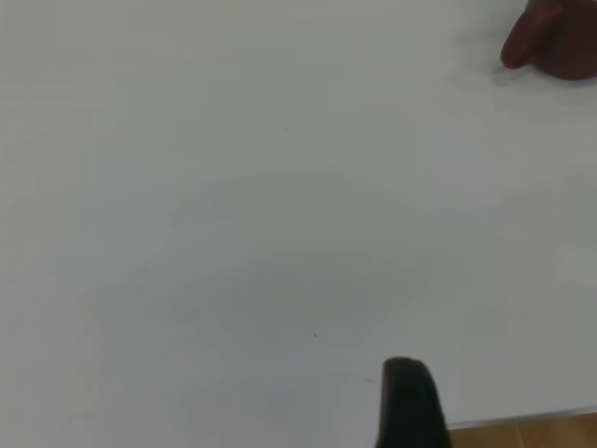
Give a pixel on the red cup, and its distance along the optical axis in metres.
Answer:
(587,30), 0.539 metres

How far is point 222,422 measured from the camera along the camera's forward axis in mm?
467

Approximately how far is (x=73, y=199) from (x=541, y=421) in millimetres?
389

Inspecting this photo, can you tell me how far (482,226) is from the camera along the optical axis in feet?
1.750

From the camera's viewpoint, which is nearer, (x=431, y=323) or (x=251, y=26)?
(x=431, y=323)

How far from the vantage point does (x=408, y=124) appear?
1.898 ft

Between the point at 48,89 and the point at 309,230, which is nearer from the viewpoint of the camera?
the point at 309,230

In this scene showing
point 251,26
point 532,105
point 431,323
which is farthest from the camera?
point 251,26

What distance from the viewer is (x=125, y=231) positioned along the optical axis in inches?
21.08

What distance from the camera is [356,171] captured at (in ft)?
1.830

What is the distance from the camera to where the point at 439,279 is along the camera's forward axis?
513mm

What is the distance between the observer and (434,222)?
0.535 metres

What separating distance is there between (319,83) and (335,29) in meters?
0.062

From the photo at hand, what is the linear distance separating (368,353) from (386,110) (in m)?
0.215

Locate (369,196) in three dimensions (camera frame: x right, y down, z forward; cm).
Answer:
(5.7, -2.2, 54.7)

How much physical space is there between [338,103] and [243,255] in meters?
0.162

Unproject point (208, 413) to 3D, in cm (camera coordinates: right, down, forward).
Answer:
(-6.2, 13.2, 46.9)

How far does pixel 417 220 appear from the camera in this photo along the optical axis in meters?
0.536
